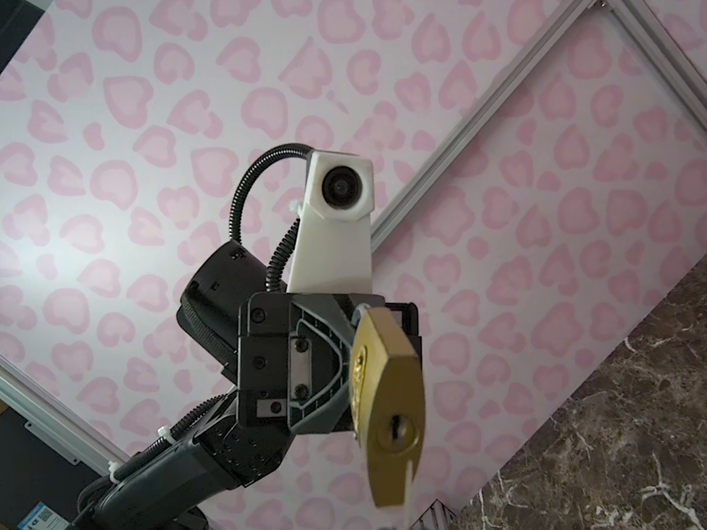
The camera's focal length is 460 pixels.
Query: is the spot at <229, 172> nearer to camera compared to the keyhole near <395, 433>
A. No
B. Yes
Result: A.
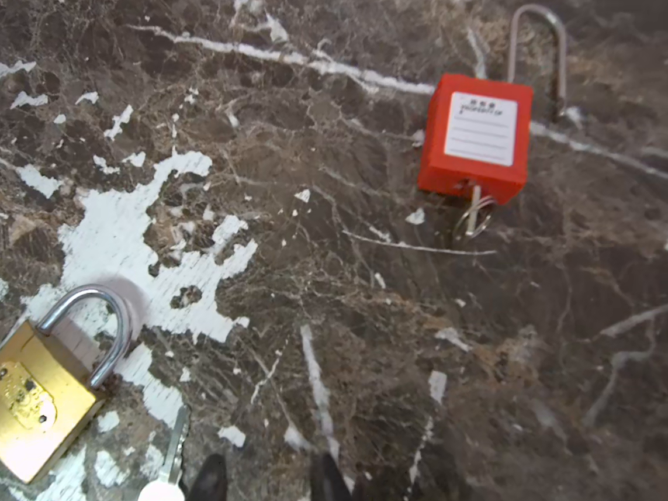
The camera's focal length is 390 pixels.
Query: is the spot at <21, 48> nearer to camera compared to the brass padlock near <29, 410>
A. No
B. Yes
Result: A.
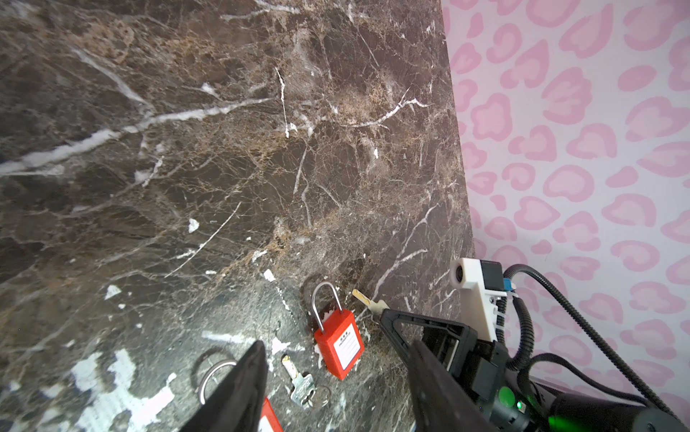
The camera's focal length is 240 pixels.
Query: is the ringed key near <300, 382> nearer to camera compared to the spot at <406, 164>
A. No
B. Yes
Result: B.
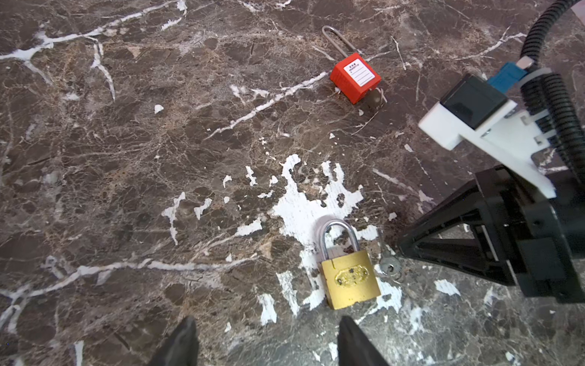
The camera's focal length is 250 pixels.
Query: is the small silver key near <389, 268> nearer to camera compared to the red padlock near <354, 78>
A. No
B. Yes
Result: B.
